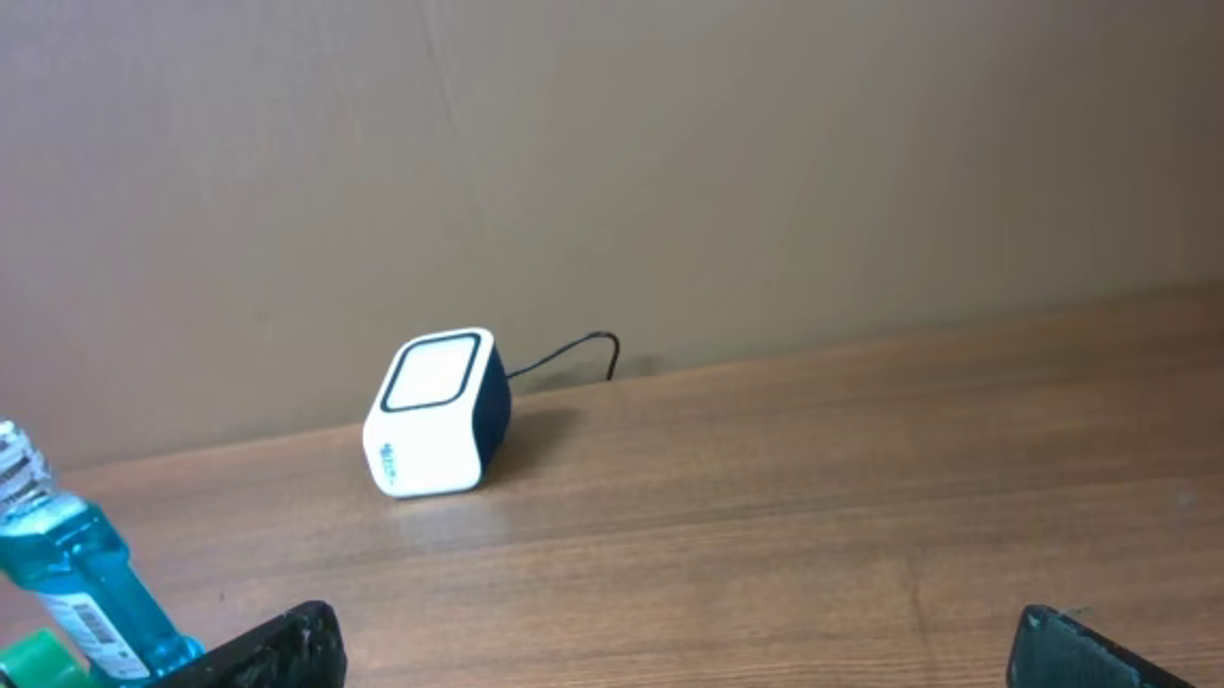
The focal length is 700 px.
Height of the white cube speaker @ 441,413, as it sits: 3.4 in
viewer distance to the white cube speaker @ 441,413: 19.9 in
